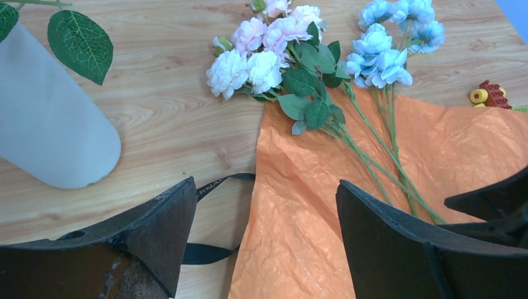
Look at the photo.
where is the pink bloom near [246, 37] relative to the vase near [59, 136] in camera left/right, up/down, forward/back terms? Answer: 0.153 meters right / 0.159 meters up / 0.169 meters forward
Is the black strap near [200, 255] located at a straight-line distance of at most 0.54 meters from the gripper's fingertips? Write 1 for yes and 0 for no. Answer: 1
